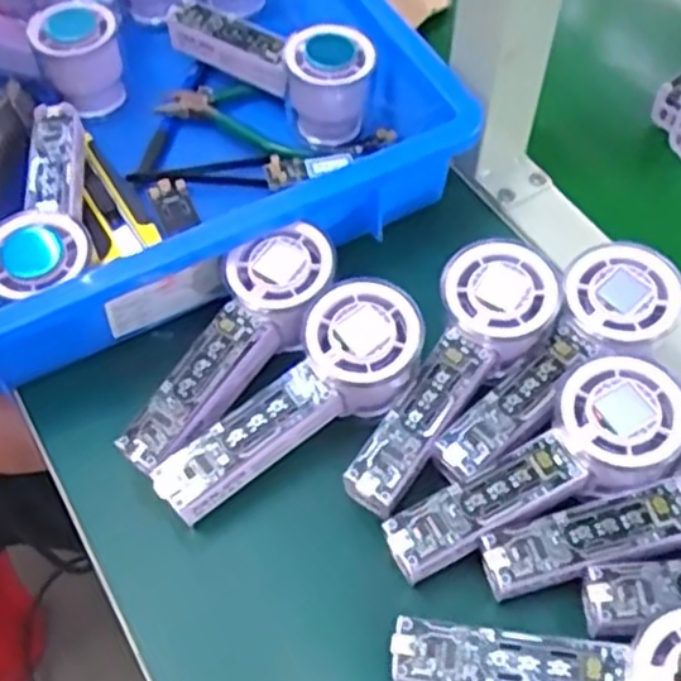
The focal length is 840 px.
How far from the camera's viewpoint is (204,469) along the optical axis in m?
0.39

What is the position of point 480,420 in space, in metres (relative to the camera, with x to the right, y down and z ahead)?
(0.068, 0.038, 0.408)

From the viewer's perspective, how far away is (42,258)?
0.43m

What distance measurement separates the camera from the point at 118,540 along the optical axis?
464 millimetres

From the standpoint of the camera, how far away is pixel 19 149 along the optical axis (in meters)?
0.50

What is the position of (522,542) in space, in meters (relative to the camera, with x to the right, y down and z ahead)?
(0.080, 0.089, 0.376)

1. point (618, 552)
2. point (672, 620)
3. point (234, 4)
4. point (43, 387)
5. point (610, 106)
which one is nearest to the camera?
point (672, 620)

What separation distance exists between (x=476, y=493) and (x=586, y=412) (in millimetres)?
62

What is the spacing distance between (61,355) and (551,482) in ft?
0.86

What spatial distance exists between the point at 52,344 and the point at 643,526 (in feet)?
0.98

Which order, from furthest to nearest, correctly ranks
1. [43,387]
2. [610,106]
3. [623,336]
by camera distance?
[610,106], [43,387], [623,336]

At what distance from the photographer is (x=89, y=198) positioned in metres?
0.50

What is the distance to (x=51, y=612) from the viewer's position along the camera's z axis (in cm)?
112.3

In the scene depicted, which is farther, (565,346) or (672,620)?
(565,346)

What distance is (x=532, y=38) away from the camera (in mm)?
460

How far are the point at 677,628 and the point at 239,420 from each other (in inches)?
8.20

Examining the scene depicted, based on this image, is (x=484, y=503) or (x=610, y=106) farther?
(x=610, y=106)

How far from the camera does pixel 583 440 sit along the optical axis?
1.261 ft

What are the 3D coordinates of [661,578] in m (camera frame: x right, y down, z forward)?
(0.137, 0.102, 0.365)

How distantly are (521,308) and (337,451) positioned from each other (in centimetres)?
12.0

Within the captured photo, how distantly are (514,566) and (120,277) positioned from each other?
22.8cm

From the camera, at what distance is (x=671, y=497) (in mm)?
380

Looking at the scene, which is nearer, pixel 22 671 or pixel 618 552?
pixel 618 552
